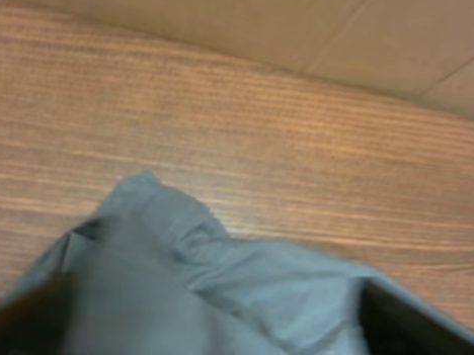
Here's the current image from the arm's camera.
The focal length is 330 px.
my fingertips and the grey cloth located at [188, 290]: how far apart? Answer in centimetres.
12.1 cm.
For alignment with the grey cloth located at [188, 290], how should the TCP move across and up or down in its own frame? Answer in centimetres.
1.8 cm to the left, 8.5 cm down.
